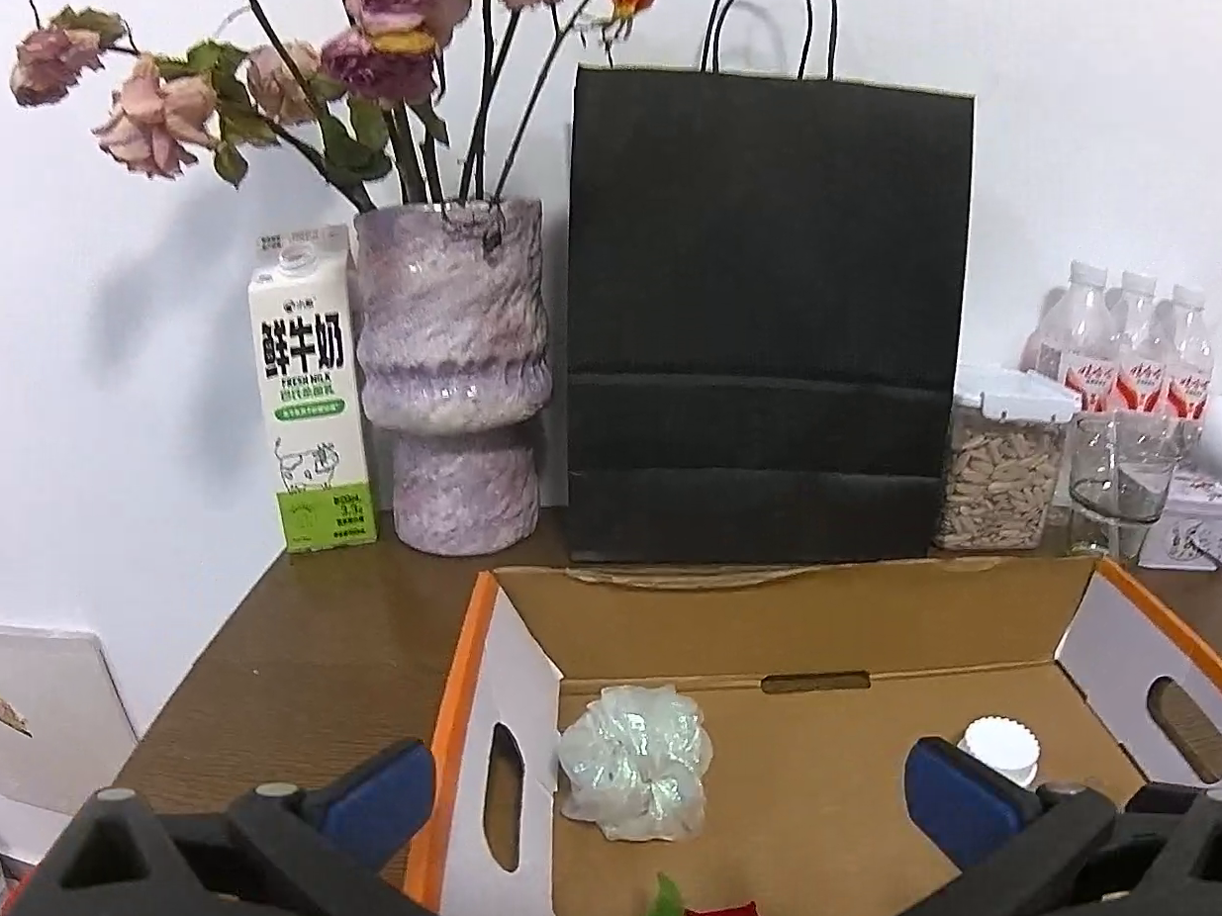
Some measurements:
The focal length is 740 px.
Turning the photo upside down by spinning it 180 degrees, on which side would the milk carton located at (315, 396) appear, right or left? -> right
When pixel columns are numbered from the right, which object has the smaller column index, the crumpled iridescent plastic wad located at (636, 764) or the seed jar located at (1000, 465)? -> the seed jar
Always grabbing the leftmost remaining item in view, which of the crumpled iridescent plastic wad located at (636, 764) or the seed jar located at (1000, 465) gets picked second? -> the seed jar
